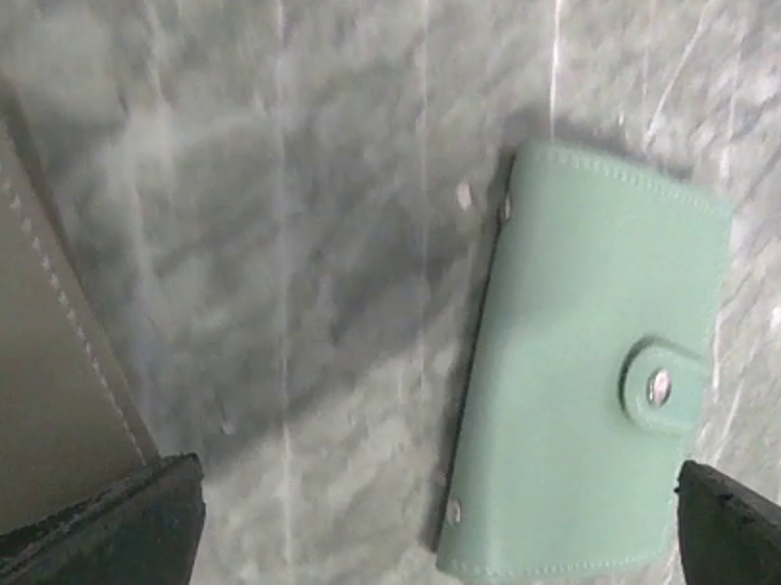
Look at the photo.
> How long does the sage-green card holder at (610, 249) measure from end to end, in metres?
0.105
